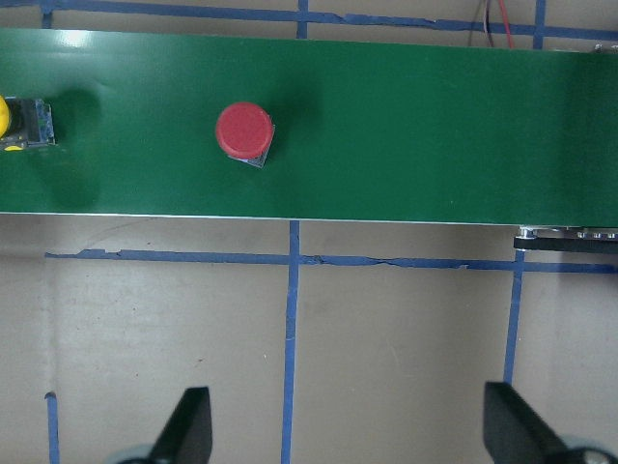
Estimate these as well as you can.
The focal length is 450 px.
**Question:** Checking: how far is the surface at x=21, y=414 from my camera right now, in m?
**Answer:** About 0.469 m.

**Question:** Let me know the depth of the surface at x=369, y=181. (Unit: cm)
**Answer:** The camera is 38.5 cm from the surface at x=369, y=181.

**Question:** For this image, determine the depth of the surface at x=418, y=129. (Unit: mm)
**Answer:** The surface at x=418, y=129 sits about 383 mm away.

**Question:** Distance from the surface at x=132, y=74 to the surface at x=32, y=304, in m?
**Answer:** Around 0.259 m, point to point.

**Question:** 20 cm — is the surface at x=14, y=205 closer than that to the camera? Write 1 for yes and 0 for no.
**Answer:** 0

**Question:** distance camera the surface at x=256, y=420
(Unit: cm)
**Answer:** That's 48.2 cm.

